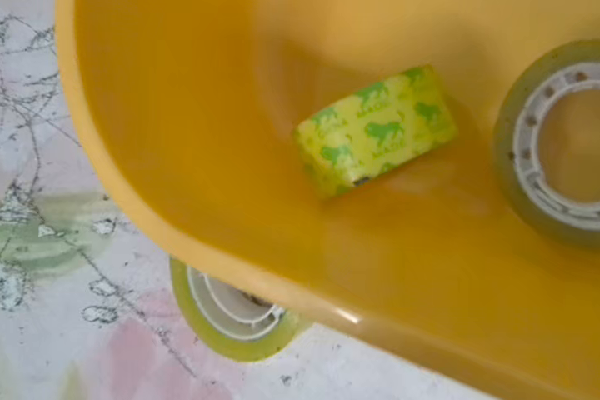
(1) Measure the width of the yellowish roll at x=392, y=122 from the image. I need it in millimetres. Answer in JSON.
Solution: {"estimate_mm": 19}
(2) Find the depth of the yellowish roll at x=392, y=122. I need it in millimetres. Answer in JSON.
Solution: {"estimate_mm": 128}
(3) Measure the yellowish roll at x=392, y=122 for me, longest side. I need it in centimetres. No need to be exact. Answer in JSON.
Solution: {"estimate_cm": 4}
